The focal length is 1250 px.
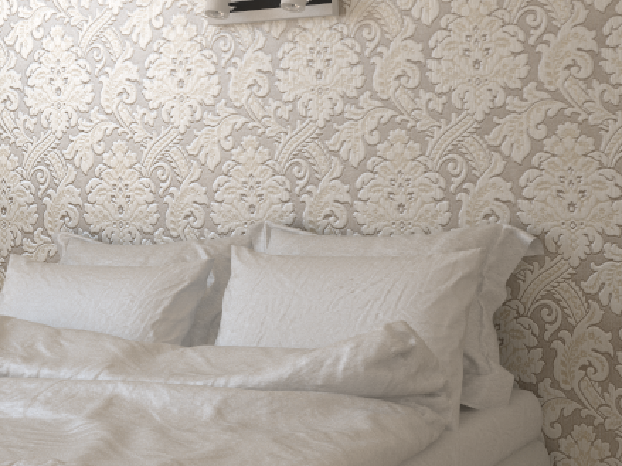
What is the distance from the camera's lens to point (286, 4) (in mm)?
2618

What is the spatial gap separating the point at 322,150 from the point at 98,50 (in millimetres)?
664

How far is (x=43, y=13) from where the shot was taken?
3081 millimetres

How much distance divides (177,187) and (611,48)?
42.2 inches

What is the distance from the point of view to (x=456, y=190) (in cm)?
254

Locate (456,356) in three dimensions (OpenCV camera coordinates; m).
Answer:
(0.26, 0.21, 2.24)

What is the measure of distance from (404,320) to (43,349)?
0.71 metres

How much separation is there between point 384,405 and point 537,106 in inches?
28.5

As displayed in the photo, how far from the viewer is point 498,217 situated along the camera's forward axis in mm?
2503

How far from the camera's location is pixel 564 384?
8.08 ft

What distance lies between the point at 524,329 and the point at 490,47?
0.56 m

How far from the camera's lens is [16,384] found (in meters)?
2.30

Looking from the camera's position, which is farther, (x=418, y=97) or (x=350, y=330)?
(x=418, y=97)

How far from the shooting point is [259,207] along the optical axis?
2.79 metres

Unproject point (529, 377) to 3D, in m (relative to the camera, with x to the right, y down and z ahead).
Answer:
(0.43, 0.28, 2.50)

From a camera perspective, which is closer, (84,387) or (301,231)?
(84,387)

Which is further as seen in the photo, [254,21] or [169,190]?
[169,190]

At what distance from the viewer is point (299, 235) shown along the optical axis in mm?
2627

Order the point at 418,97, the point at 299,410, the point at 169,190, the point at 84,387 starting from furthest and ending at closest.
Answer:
the point at 169,190 > the point at 418,97 > the point at 84,387 > the point at 299,410

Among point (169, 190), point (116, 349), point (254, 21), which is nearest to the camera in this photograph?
point (116, 349)

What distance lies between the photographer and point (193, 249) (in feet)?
9.00

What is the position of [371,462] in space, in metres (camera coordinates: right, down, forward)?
(0.09, 0.33, 1.89)

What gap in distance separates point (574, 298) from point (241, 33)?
94 centimetres
